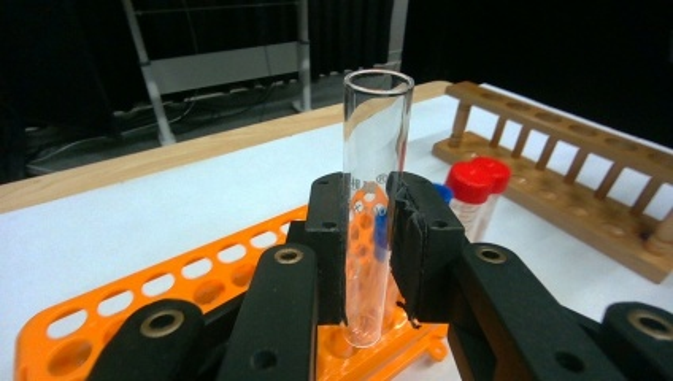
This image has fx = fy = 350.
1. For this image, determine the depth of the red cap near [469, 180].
15.6 cm.
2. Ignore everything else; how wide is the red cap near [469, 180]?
2.0 cm.
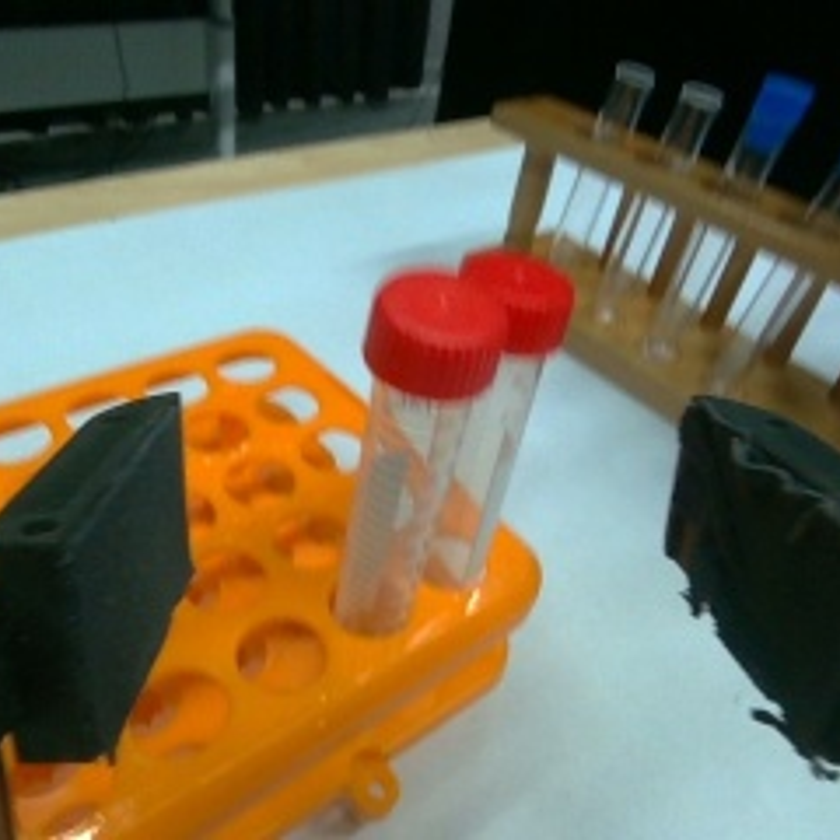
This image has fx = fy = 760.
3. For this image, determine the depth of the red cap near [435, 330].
10.8 cm.
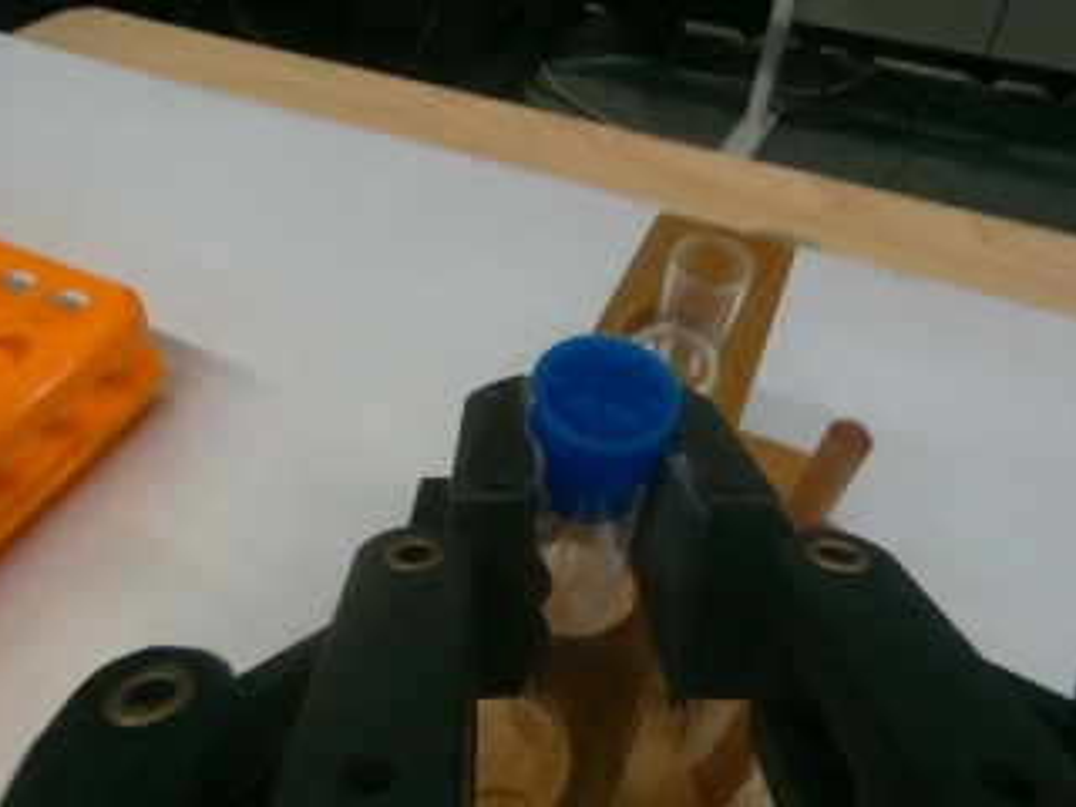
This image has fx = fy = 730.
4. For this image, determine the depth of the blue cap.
9.2 cm.
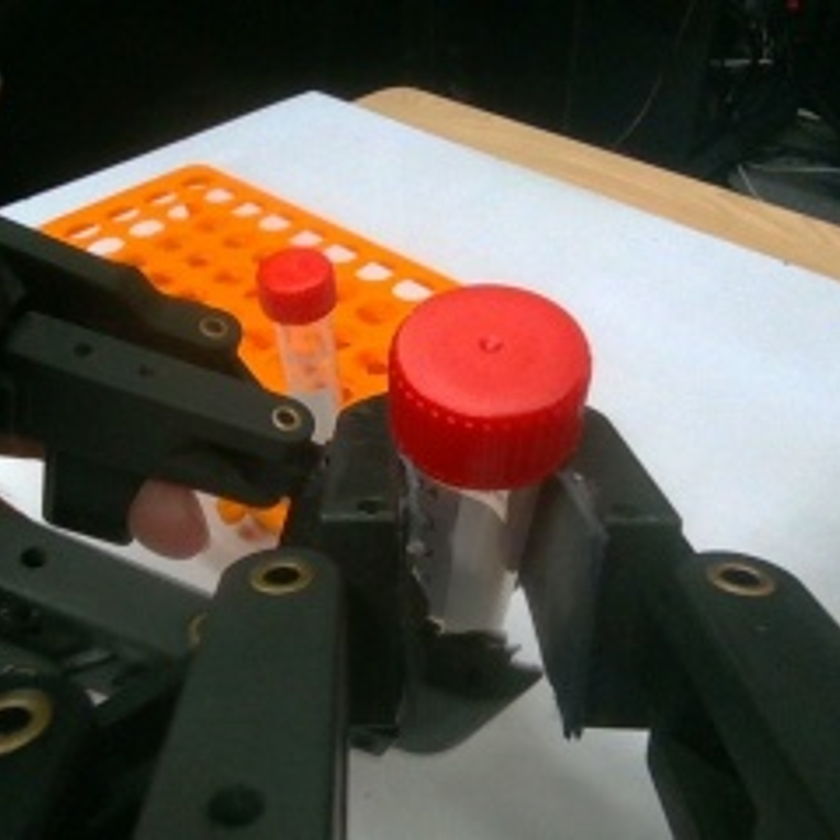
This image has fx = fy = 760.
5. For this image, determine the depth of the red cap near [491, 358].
7.9 cm.
